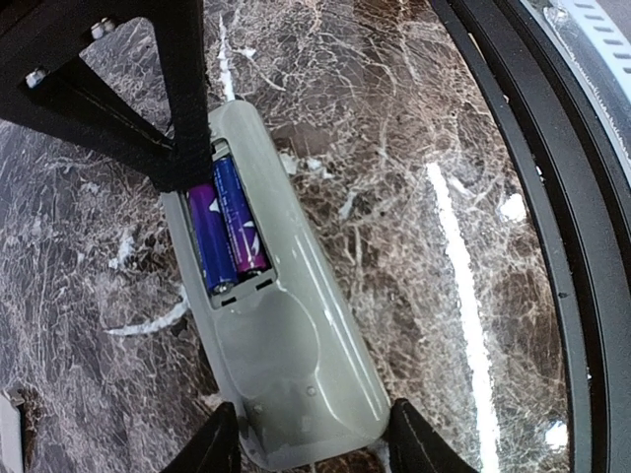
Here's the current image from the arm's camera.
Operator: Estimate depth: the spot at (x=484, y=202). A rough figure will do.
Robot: ~11 centimetres.
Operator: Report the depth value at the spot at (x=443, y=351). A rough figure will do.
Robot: ~10 centimetres.
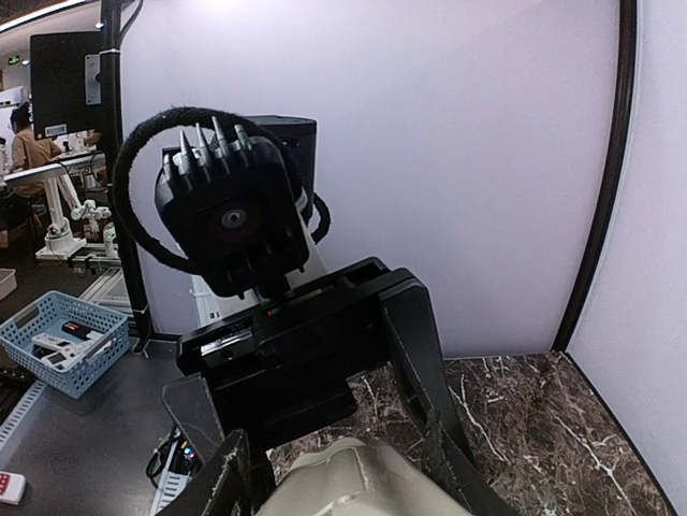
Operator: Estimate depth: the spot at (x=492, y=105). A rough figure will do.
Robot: ~59 centimetres.
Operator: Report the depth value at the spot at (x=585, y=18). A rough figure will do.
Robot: ~51 centimetres.
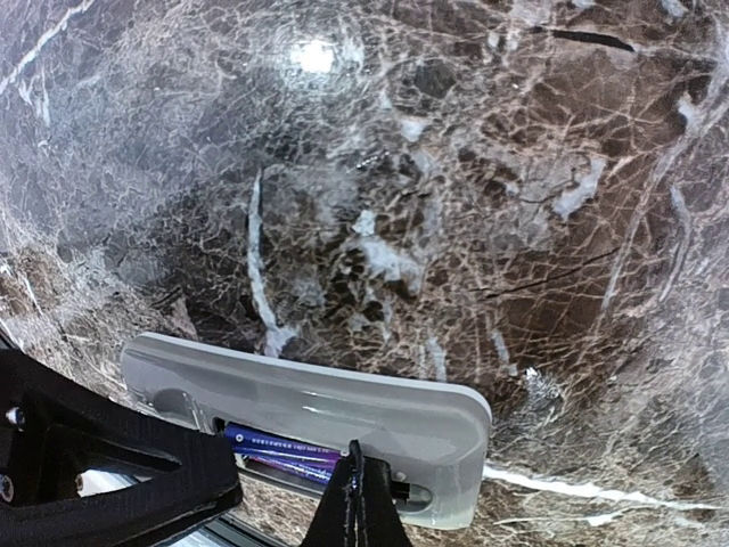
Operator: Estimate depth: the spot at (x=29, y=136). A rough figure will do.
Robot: ~14 centimetres.
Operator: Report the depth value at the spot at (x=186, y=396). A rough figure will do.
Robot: ~11 centimetres.
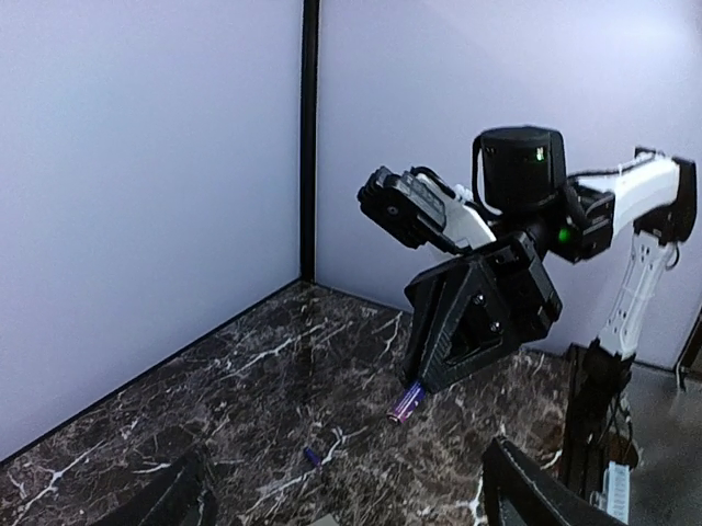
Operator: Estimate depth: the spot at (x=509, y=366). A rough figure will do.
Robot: ~69 centimetres.
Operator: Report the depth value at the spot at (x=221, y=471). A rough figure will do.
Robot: ~46 centimetres.
